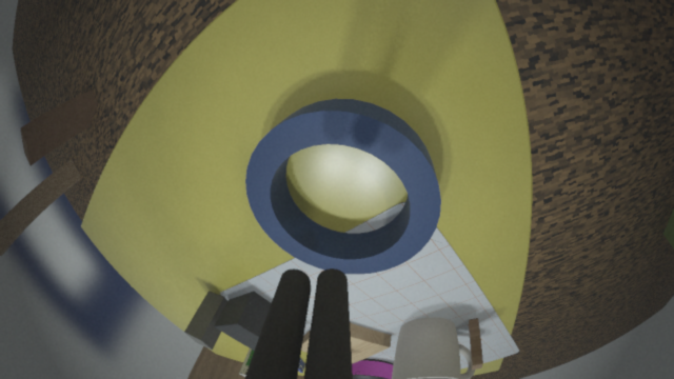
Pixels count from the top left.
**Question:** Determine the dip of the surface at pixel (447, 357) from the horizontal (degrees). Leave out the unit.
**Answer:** 89

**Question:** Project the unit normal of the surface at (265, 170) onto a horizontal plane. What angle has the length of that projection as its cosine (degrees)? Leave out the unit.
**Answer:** 90

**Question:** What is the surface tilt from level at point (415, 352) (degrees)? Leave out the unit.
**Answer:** 88

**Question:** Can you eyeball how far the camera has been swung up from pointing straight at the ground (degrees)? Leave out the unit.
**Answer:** 36

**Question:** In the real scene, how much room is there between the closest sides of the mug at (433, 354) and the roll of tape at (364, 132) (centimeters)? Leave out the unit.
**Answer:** 12

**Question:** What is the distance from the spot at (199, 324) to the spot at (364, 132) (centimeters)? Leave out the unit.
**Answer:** 31

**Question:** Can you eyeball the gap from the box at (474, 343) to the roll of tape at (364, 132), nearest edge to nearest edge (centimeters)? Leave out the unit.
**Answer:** 15

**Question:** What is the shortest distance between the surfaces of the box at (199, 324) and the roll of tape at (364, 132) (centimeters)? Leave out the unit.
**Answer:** 20

